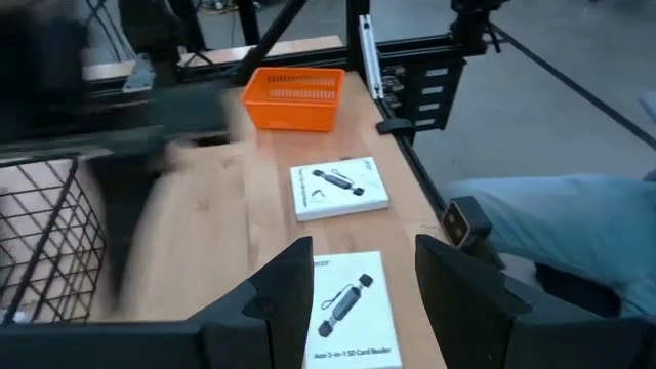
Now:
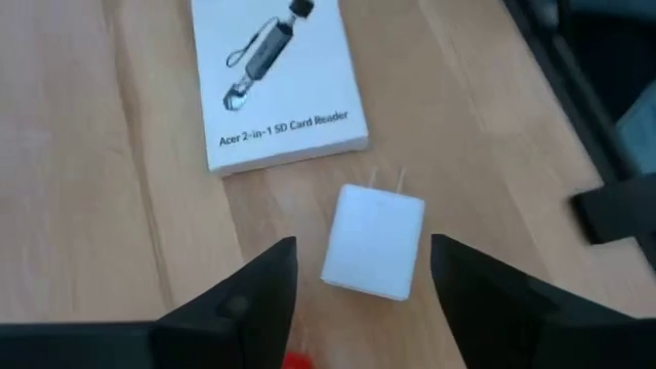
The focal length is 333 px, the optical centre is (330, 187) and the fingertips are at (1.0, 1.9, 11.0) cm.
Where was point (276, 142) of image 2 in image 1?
[348, 362]
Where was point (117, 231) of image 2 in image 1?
out of view
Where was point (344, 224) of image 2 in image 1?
out of view
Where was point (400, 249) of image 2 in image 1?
out of view
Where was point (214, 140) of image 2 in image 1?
[311, 354]
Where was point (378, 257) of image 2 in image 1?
out of view
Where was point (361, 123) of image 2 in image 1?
[397, 356]
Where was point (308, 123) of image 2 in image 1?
[367, 352]
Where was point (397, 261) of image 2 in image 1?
out of view
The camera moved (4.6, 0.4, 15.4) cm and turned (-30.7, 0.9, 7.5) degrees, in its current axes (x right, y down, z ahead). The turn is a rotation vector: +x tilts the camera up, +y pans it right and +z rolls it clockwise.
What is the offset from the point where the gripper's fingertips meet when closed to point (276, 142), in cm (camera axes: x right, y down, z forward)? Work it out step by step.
Match in image 1: (348, 362)
Lens distortion: small
With the camera's turn undone = (348, 362) rotated by (30.7, -0.9, -7.5) degrees = (350, 167)
Shift in x = 350 - 276 = 74 px
Pixels from centre = 350 - 330 = 20 px
Depth = (focal length * move right - pixels from centre * move ahead) / shift = (333 * 4.6 - 20 * 15.4) / 74 = (1531.8 - 308) / 74 = 1223.8 / 74 = 16.5 cm
Right of the camera = (x - centre x) * depth / focal length = (276 - 330) * 16.5 / 333 = -2.7 cm
Down from the camera = (y - centre y) * depth / focal length = (142 - 187) * 16.5 / 333 = -2.2 cm
Offset = (right, down, depth) - fingertips = (-2.7, -2.2, 16.5) - (1.0, 1.9, 11.0) = (-3.7, -4.1, 5.5) cm
Is that point where the fingertips would close? no
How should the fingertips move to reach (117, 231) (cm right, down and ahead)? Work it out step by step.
Match in image 1: out of view, so can't triangulate
Depth ~ 17.9 cm
Right of the camera ~ -11.6 cm
Down from the camera ~ 2.4 cm
Offset = (right, down, depth) - fingertips = (-11.6, 2.4, 17.9) - (1.0, 1.9, 11.0) = (-12.6, 0.5, 6.9) cm
Is that point where the fingertips would close? no
